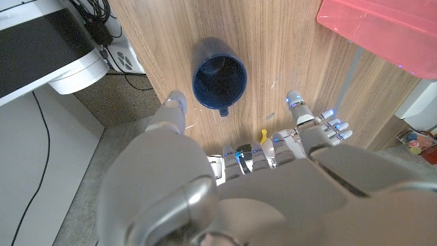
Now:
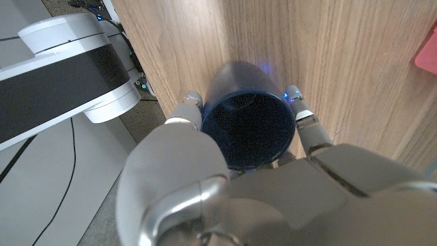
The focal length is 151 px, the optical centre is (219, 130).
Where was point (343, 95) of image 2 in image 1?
[278, 46]
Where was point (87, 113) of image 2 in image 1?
[53, 83]
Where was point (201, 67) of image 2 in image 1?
[172, 25]
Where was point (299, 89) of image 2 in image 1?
[247, 42]
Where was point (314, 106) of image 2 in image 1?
[259, 56]
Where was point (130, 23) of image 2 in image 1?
out of view
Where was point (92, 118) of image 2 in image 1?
[60, 89]
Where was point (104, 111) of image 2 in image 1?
[72, 80]
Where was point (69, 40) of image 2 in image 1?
[22, 2]
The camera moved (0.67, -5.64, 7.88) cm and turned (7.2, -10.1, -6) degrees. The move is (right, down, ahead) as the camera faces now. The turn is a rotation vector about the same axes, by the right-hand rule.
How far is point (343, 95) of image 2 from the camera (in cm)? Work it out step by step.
Same point in image 1: (278, 46)
Lens distortion: small, but non-square pixels can throw off triangulation
Depth by eye ≈ 21.9 cm
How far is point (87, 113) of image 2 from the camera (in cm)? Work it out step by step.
Same point in image 1: (53, 83)
Lens distortion: small
With the camera's turn undone = (53, 83) rotated by (-7.2, 10.1, 6) degrees = (110, 96)
Disparity in x = 110 - 87 = 23 px
Pixels from centre = 110 - 219 = -109 px
Depth = (focal length * move right - pixels from centre * move ahead) / disparity = (151 * 0.67 - (-109) * 7.88) / 23 = (101.17 - (-858.92)) / 23 = 960.09 / 23 = 41.7 cm
